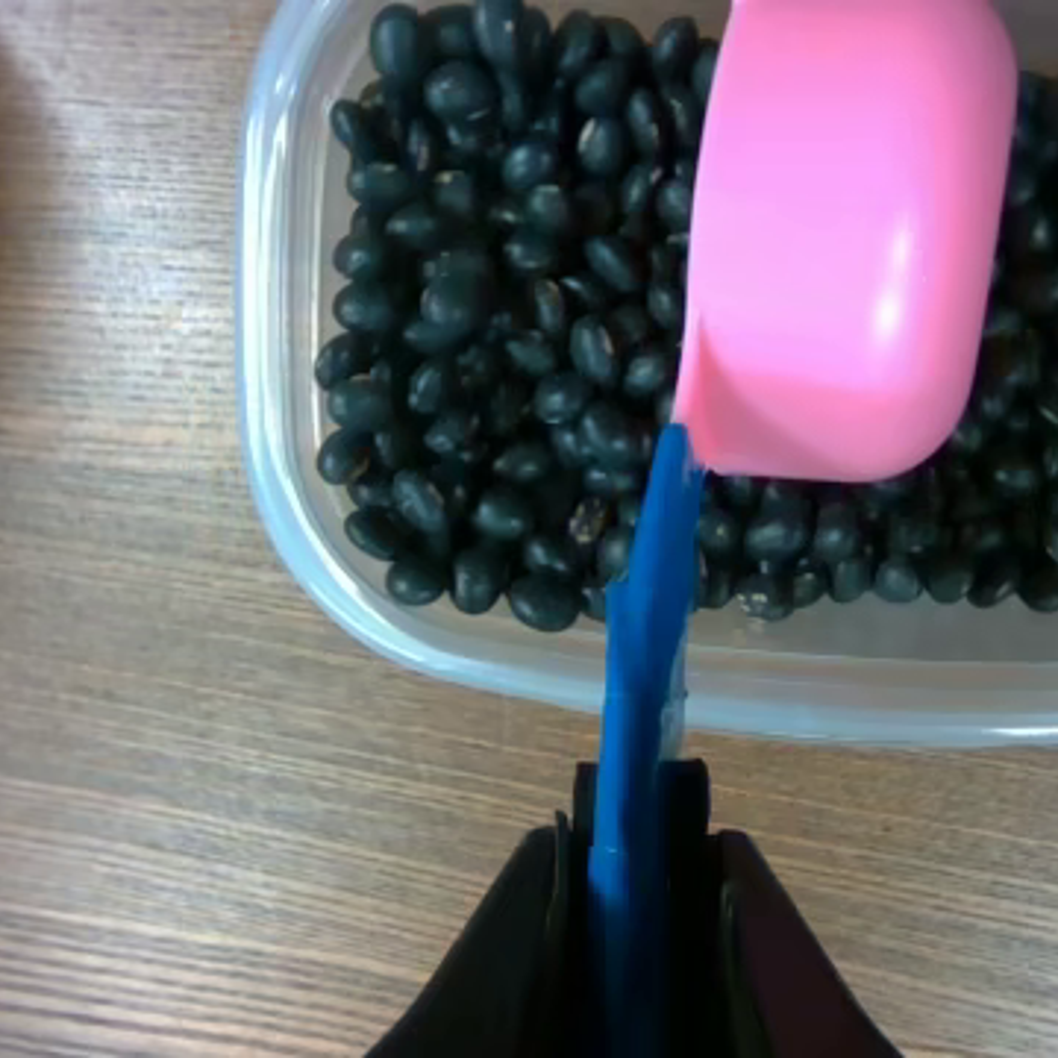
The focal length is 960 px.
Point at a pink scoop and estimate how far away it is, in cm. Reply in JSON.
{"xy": [865, 86], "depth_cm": 11.5}
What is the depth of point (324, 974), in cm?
23.8
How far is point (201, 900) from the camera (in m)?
0.24
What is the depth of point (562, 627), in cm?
15.0
